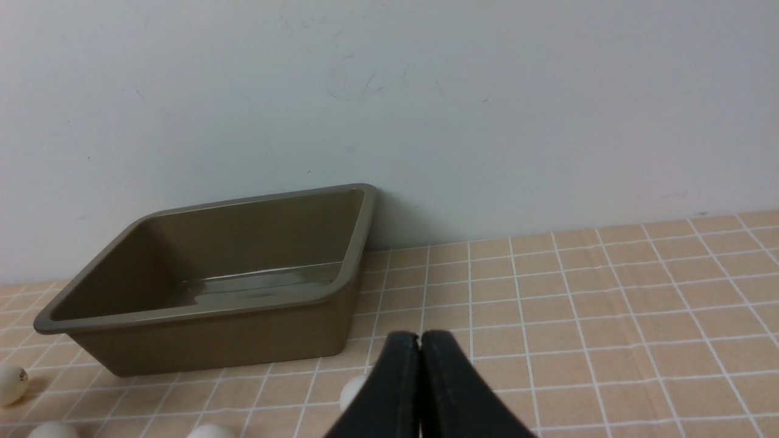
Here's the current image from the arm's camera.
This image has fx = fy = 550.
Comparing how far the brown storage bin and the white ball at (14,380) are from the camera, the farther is the brown storage bin.
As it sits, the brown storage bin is 9.1 centimeters tall.
